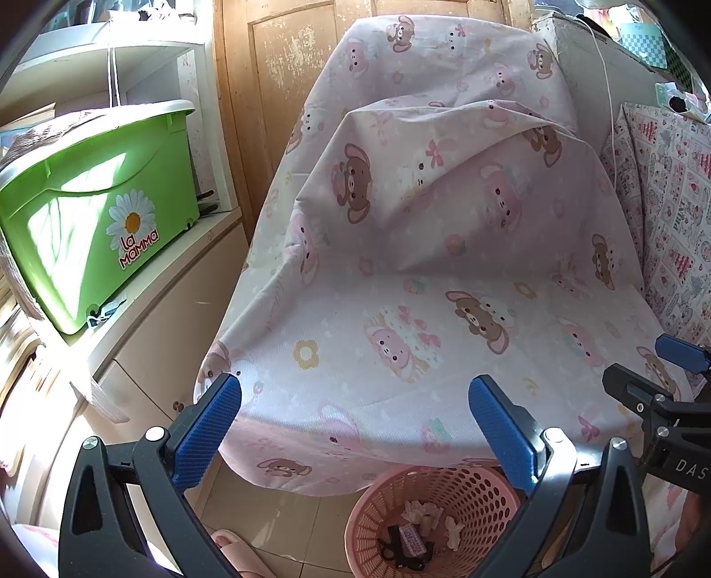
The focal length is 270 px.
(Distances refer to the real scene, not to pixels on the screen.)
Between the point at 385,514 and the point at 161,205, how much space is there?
2.382 feet

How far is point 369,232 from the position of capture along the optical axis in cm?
33.5

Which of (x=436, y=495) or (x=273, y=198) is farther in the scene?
(x=436, y=495)

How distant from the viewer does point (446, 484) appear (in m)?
0.37

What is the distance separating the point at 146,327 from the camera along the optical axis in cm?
33.7

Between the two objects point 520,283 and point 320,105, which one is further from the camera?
point 320,105

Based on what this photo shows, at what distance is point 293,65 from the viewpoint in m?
0.48

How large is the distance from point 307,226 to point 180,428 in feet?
0.88

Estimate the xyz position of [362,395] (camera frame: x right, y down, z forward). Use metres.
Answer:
(0.007, 0.078, 0.207)

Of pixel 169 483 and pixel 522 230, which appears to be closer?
pixel 169 483

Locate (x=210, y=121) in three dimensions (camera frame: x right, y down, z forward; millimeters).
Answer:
(-298, -366, 424)

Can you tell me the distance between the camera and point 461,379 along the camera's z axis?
0.21 m

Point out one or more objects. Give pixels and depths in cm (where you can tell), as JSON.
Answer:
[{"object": "green lidded storage box", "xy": [89, 214]}, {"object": "wooden door", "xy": [276, 89], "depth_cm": 52.5}, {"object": "pink mesh waste basket", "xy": [471, 494]}, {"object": "pink slipper", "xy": [231, 545]}, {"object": "dark wrapper", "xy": [397, 551]}, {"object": "white cabinet", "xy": [147, 338], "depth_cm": 33.6}]

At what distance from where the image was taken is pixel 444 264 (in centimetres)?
31.8

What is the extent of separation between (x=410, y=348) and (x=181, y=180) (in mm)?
525

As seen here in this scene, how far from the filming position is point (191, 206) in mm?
486

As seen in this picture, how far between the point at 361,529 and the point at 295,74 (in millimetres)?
922

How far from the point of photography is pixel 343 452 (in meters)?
0.19
